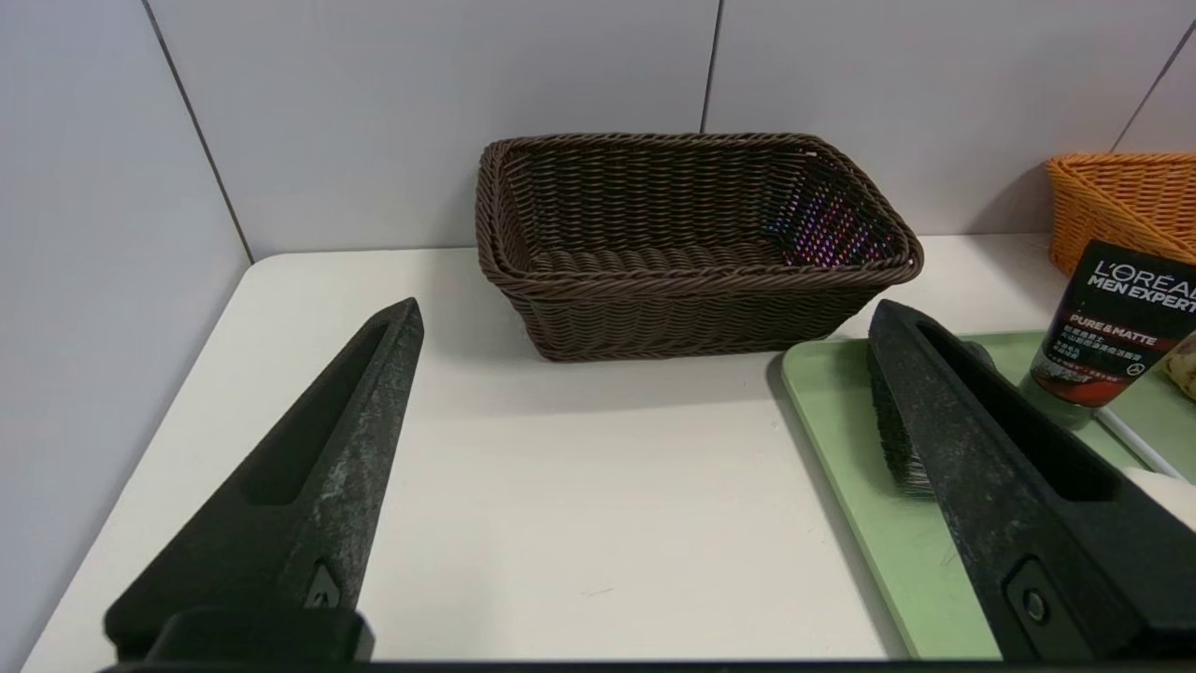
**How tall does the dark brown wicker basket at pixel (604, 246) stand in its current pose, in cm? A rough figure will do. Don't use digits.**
Ten centimetres

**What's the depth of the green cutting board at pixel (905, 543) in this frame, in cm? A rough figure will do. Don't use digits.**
Thirty-four centimetres

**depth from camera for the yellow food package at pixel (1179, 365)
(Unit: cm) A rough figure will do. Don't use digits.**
Forty-four centimetres

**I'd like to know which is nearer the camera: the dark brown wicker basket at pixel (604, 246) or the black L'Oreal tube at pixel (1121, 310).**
The black L'Oreal tube

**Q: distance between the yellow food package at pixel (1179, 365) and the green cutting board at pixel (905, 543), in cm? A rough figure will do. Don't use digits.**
Twenty-nine centimetres

